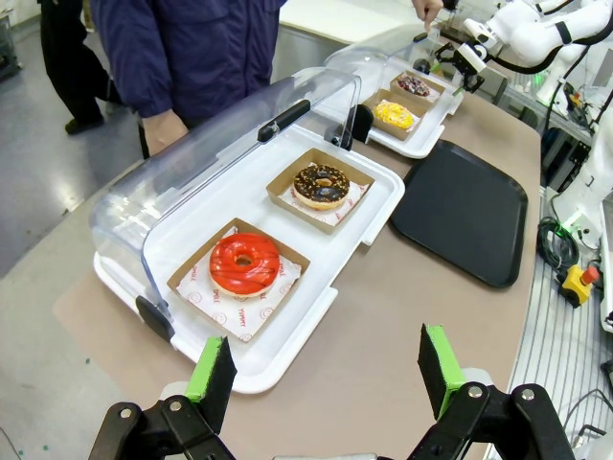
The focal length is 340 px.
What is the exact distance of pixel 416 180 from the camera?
0.657 meters

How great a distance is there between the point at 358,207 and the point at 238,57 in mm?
355

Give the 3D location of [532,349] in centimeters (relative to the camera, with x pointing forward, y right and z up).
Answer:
(54.6, 41.4, -19.2)

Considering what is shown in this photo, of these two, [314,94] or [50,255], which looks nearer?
[314,94]

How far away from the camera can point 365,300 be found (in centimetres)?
48.3

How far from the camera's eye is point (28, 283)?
1.179m

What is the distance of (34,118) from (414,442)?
2.927 meters

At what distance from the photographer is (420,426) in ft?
1.255

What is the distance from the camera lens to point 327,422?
375 millimetres

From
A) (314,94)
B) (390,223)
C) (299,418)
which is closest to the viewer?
(299,418)

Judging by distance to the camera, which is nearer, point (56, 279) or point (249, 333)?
point (249, 333)

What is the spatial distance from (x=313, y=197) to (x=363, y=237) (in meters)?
0.102

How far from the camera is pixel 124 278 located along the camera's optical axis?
409 mm

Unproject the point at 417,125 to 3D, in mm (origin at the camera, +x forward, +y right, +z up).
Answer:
(759, 245, 291)

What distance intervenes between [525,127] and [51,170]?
2320mm

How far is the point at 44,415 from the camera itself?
89.2cm

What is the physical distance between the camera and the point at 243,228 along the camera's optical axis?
0.493m

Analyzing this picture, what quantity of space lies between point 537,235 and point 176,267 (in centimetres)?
75.3

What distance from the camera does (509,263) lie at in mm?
564

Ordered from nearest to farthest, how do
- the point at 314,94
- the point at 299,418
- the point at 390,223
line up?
the point at 299,418
the point at 314,94
the point at 390,223

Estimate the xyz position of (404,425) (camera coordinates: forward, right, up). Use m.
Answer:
(0.382, 0.113, -0.220)

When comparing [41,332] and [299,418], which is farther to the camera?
[41,332]

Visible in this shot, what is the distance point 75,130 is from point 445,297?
228.0 centimetres
